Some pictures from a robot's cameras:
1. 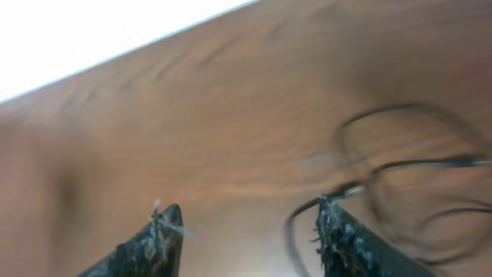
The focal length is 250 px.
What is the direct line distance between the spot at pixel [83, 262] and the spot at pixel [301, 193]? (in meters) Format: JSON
{"estimate_m": 0.413}
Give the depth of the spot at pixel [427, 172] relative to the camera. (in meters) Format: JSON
{"estimate_m": 0.279}
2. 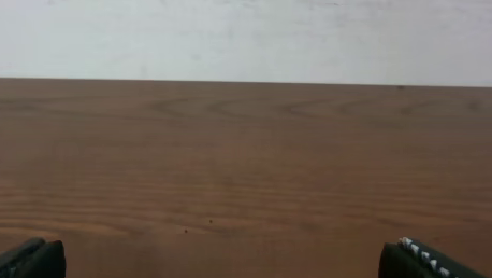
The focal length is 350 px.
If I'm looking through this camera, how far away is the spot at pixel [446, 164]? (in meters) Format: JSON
{"estimate_m": 0.454}
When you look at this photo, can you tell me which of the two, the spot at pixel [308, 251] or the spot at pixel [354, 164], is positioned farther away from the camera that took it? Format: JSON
{"estimate": "spot at pixel [354, 164]"}
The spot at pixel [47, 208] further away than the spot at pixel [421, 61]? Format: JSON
{"estimate": false}
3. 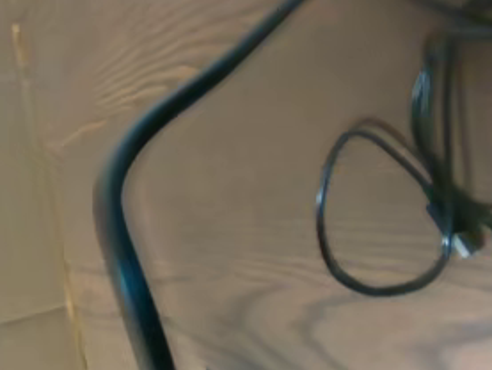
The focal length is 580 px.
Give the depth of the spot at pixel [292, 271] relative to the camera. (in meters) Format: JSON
{"estimate_m": 0.433}
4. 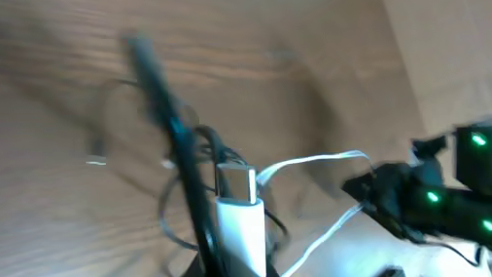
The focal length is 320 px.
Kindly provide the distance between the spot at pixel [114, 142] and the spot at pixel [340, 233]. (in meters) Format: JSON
{"estimate_m": 0.397}
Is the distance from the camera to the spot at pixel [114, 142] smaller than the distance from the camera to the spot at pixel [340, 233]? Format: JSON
{"estimate": true}
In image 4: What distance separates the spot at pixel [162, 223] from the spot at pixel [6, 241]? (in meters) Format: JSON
{"estimate_m": 0.144}
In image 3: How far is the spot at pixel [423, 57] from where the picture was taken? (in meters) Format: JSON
{"estimate_m": 0.317}
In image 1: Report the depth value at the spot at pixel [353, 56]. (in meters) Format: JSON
{"estimate_m": 0.350}
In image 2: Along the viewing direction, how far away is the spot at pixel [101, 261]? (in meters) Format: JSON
{"estimate_m": 0.280}
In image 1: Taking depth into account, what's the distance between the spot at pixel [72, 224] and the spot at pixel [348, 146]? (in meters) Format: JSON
{"estimate_m": 0.522}
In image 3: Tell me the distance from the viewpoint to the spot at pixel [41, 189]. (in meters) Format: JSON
{"estimate_m": 0.907}
